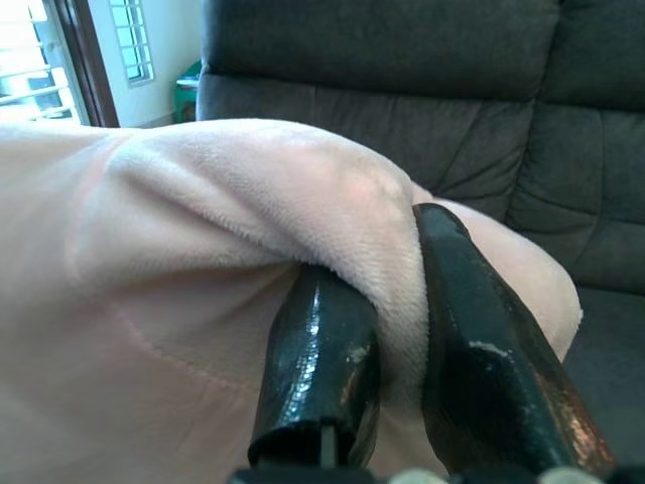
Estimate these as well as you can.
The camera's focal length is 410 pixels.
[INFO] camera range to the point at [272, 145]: 7.4 cm
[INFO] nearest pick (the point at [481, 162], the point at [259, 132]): the point at [259, 132]
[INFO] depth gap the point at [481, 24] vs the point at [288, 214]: 59.9 cm
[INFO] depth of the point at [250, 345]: 8.7 cm
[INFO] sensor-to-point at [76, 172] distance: 11.1 cm
